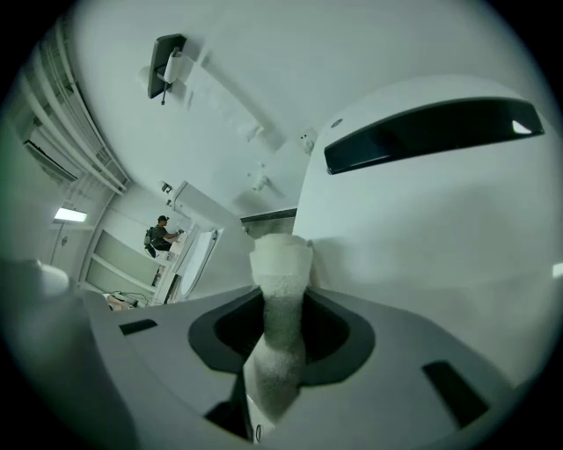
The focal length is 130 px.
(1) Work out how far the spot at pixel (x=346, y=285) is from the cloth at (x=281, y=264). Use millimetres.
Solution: 60
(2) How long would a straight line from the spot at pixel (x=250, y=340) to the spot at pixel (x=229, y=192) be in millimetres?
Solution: 1091
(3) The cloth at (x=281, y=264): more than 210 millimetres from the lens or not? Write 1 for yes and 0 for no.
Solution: 0
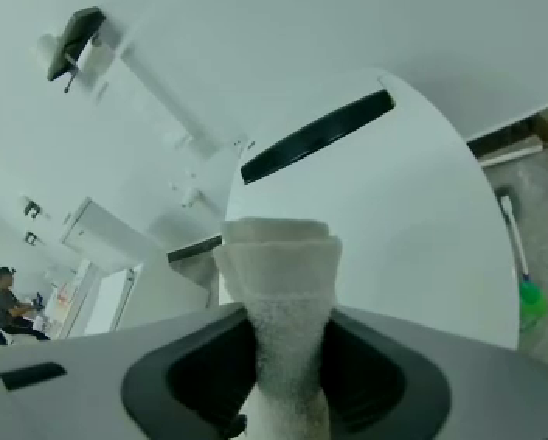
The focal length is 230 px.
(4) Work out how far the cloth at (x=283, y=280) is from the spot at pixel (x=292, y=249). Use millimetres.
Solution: 12
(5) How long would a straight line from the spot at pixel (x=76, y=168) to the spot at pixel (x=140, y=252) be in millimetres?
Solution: 615
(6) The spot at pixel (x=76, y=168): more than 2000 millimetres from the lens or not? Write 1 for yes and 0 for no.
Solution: 0
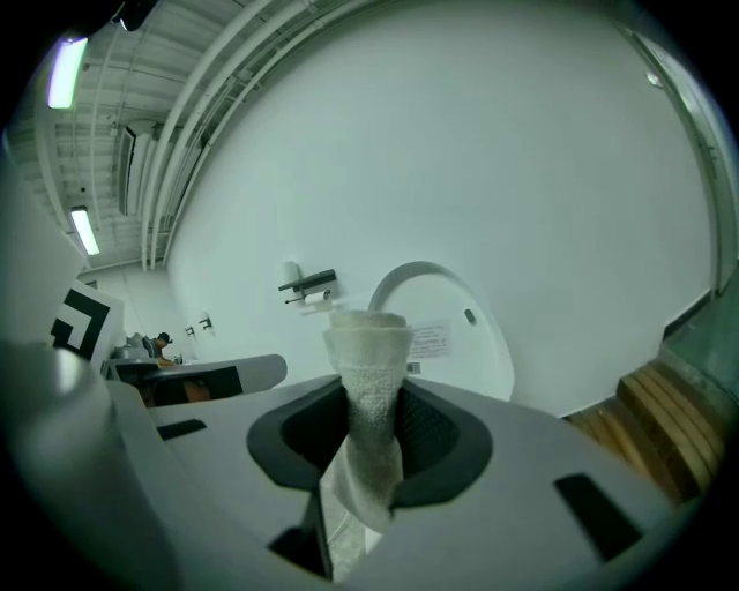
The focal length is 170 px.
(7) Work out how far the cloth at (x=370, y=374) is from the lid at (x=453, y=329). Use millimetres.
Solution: 442
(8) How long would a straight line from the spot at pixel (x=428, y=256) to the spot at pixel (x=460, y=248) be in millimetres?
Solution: 111
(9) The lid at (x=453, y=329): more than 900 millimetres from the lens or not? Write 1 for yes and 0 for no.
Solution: 0
